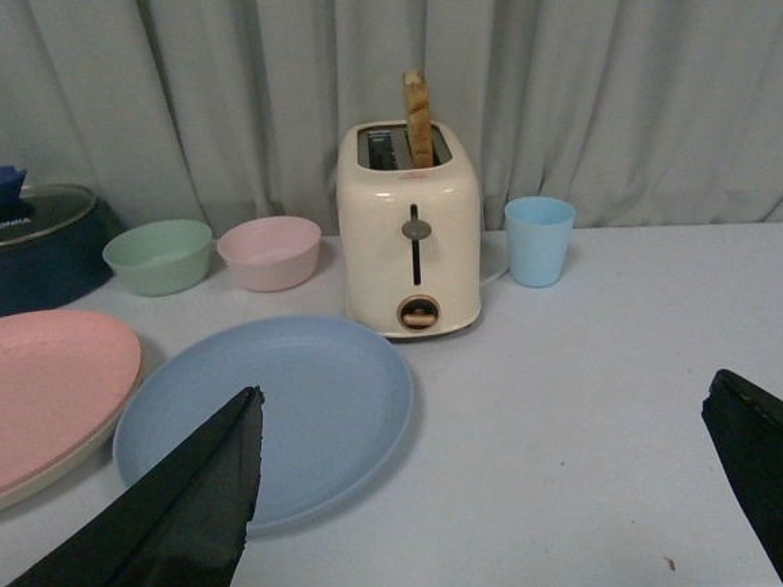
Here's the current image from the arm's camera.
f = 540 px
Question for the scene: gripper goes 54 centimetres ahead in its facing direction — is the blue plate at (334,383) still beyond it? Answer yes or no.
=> No.
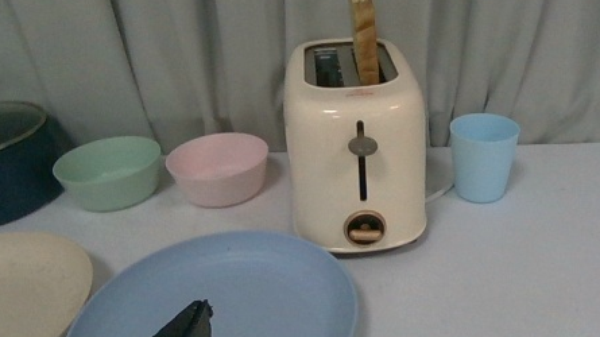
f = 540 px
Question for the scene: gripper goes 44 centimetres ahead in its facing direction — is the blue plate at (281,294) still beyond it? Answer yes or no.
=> No.
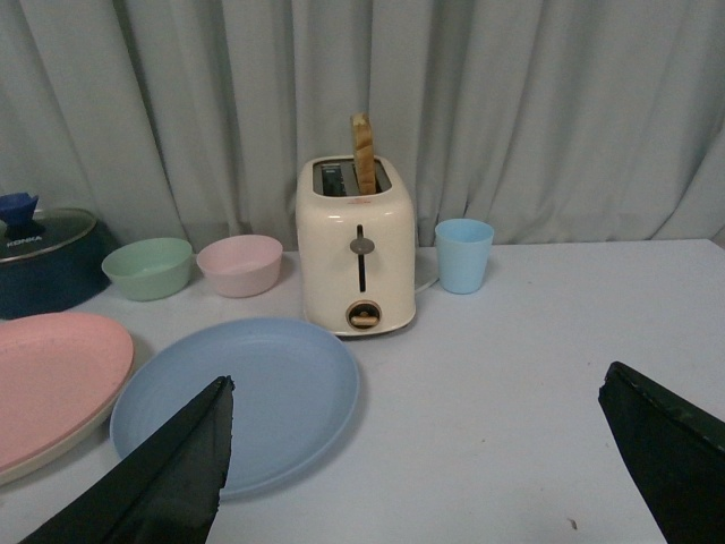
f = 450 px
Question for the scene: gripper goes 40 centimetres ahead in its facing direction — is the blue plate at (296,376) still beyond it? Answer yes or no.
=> No.
